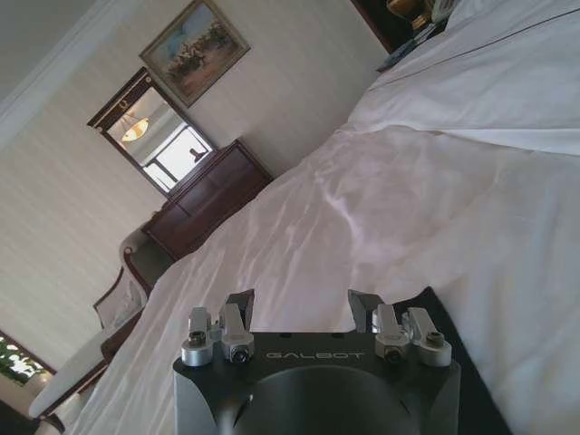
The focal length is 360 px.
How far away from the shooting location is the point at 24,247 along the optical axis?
136.31 inches

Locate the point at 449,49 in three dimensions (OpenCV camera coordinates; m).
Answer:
(0.375, -0.392, 0.806)

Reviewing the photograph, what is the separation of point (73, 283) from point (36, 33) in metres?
2.28

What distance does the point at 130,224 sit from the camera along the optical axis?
3.48 metres

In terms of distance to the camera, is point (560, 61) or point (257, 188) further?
point (257, 188)

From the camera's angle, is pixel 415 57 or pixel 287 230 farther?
pixel 415 57

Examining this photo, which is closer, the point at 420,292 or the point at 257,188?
the point at 420,292

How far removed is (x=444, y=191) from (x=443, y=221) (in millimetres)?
62

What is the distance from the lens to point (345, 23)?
10.337ft

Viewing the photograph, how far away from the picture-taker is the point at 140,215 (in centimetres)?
347.1

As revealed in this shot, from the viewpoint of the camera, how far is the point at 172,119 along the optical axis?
127.47 inches

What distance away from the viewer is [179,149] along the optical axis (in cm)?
331.4

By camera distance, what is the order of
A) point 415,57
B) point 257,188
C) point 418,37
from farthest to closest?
point 257,188
point 418,37
point 415,57

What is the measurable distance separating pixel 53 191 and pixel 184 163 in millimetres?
1275

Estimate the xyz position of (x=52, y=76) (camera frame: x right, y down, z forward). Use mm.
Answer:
(-2050, -1259, 3079)

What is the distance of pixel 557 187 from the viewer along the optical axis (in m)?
0.33

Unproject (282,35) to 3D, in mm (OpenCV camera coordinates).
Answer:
(-33, -1646, 3150)

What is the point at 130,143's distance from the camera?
326.1cm

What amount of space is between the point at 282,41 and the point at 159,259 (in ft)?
7.41

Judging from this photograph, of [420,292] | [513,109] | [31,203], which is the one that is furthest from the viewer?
[31,203]

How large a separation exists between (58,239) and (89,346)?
42.70 inches

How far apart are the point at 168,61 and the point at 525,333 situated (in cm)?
346.0

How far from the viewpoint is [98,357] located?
9.729ft
